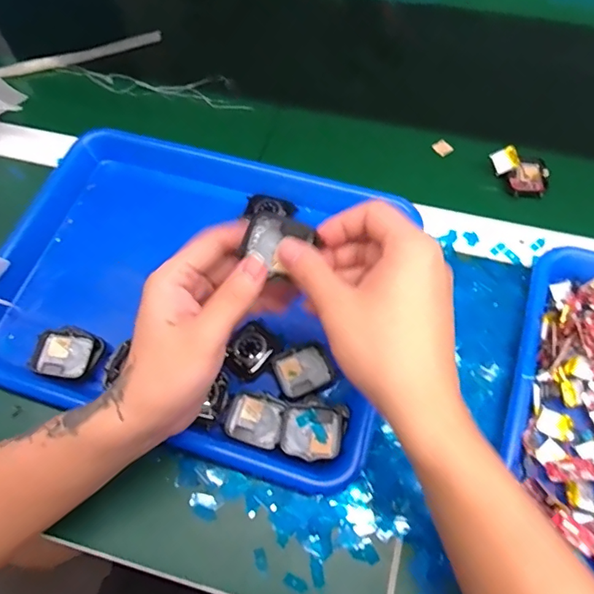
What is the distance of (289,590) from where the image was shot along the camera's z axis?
327mm

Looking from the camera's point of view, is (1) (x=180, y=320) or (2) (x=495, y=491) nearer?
(2) (x=495, y=491)

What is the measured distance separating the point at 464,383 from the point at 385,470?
94mm

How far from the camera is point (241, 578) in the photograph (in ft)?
1.087

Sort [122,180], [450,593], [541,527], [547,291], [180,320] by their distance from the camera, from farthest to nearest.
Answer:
[122,180]
[547,291]
[450,593]
[180,320]
[541,527]

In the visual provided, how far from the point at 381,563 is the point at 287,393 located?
13.1 centimetres

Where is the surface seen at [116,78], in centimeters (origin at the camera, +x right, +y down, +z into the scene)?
(-19.8, -23.9, 54.0)

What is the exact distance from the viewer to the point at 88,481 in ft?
0.971

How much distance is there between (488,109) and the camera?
879 millimetres

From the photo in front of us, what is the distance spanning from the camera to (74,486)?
29.4 centimetres

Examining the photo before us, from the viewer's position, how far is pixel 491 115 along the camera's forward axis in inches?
34.89

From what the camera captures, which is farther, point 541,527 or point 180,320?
point 180,320

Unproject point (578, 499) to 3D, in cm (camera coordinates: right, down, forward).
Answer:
(19.1, 13.8, 33.4)

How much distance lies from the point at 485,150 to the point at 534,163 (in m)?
0.046

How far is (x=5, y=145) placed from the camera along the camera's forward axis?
1.683 feet

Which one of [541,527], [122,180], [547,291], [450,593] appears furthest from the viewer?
[122,180]

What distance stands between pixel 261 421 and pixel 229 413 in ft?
0.080

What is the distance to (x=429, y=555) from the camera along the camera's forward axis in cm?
33.0

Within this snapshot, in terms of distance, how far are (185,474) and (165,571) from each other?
6.3cm

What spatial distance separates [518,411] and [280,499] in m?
0.179

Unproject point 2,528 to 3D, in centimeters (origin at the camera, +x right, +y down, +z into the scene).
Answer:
(-18.2, 14.3, 30.5)

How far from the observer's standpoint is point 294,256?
28.4 centimetres
